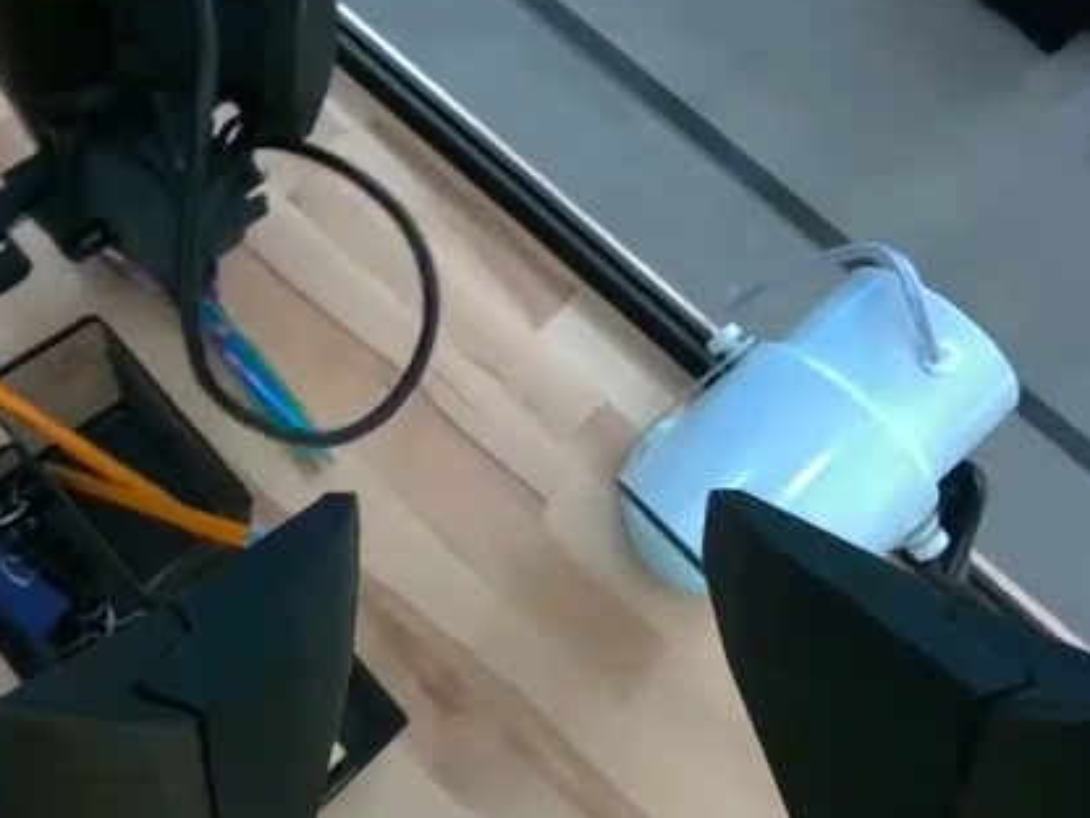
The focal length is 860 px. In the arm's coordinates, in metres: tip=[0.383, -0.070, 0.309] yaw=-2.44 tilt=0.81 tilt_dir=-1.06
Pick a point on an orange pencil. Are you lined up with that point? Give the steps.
Orange pencil: pixel (85, 452)
Where the gripper would land, going straight down: (358, 717)
Offset right in the picture ≈ -0.123 m
Offset up in the picture ≈ 0.096 m
Picture right, in the arm's axes = (cos(yaw), sin(yaw)) = (cos(-2.44), sin(-2.44)) = (-0.764, -0.645)
Picture up, in the arm's axes = (-sin(yaw), cos(yaw)) = (0.645, -0.764)
Move = offset right × picture right + offset up × picture up = -0.123 × (-0.764, -0.645) + 0.096 × (0.645, -0.764) = (0.156, 0.006) m
Goal = tip + move = (0.383, -0.070) + (0.156, 0.006) = (0.539, -0.064) m
Length of the move = √(0.156² + 0.006²) = 0.156 m
Lined up (within 0.02 m)? 0.156 ≥ 0.02, so no
